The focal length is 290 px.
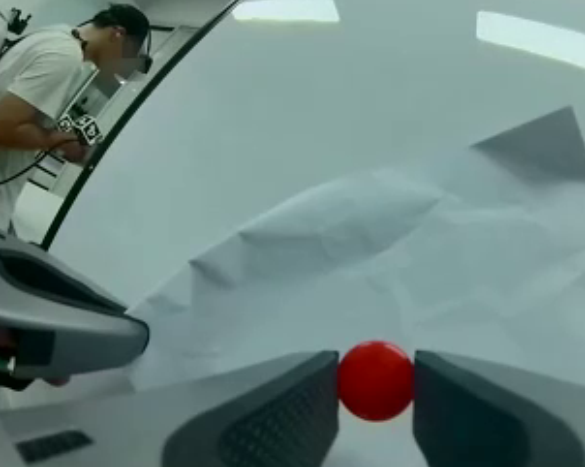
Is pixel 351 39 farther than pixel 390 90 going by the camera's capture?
Yes

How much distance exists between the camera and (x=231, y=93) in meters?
0.249

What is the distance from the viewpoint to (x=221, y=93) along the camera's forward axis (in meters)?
0.255

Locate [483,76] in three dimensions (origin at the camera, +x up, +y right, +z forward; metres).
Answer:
(0.113, 0.131, 0.160)

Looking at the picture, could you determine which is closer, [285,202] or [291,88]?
[285,202]

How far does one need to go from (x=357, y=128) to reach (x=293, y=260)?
9.7 centimetres

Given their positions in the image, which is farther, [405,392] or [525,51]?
[525,51]

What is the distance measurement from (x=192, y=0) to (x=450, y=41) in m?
2.963

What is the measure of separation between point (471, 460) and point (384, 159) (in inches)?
6.11

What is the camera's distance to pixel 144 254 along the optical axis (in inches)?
8.76

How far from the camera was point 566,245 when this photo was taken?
110 mm

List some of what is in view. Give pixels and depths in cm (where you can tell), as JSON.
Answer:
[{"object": "red magnet", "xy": [378, 380], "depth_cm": 10.6}, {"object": "cap", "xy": [121, 18]}]

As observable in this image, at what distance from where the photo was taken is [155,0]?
2.522 metres

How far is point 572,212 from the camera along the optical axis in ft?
0.368

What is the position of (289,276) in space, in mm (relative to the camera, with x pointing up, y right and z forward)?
(-24, -2, 165)

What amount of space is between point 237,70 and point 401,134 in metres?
0.178

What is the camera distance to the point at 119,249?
237mm

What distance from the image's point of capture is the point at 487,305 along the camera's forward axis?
12.1cm
